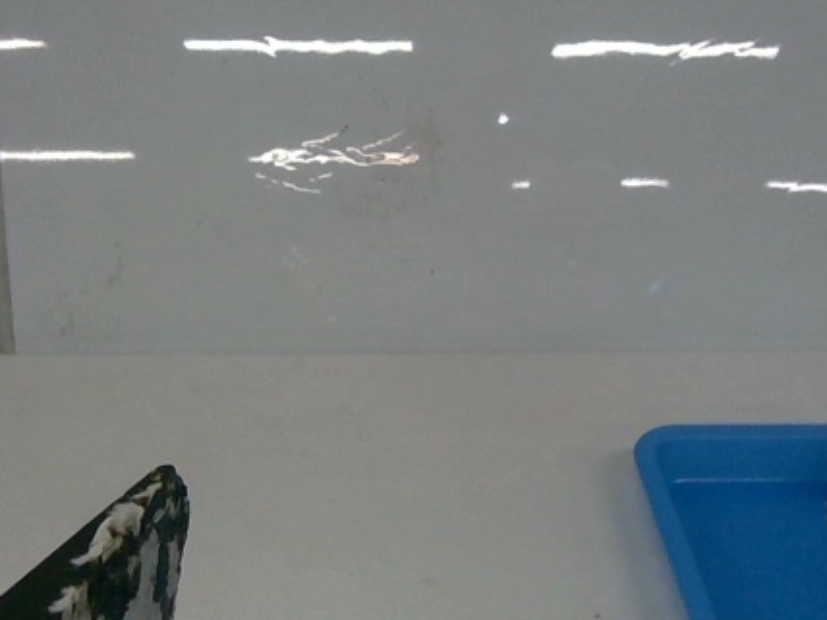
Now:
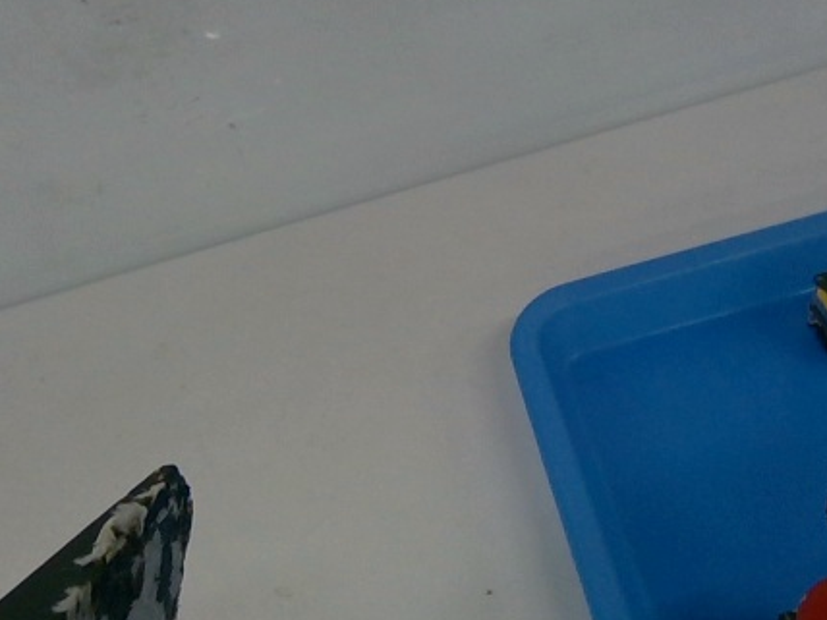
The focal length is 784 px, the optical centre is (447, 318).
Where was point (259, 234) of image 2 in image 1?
[423, 355]
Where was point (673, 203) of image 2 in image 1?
[752, 406]
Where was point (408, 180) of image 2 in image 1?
[543, 348]
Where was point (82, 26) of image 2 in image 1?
[358, 175]
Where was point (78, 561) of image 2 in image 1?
on the gripper
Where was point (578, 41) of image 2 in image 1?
[694, 281]
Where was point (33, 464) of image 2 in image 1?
[230, 460]
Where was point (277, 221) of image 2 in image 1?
[436, 351]
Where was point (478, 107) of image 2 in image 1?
[610, 308]
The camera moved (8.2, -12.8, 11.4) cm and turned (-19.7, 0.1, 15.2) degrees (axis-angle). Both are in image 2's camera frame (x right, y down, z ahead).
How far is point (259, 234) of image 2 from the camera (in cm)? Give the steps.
Match in image 1: (423, 355)
Lens distortion: small
With the camera's turn undone = (423, 355) rotated by (19.7, -0.1, -15.2) degrees = (395, 87)
Disparity in y = 87 - 234 = -147 px
Pixels from centre = 87 - 318 = -231 px
Depth = (focal length · move down - pixels from centre · move ahead) / disparity = (784 · (-12.8) - (-231) · 11.4) / (-147) = (-10035.2 - (-2633.4)) / (-147) = -7401.8 / (-147) = 50.4 cm
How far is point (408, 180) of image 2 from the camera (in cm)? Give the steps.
Match in image 1: (543, 348)
Lens distortion: small
With the camera's turn undone = (543, 348) rotated by (19.7, -0.1, -15.2) degrees = (514, 46)
Disparity in y = 46 - 180 = -134 px
Pixels from centre = 46 - 318 = -272 px
Depth = (focal length · move down - pixels from centre · move ahead) / disparity = (784 · (-12.8) - (-272) · 11.4) / (-134) = (-10035.2 - (-3100.8)) / (-134) = -6934.4 / (-134) = 51.7 cm
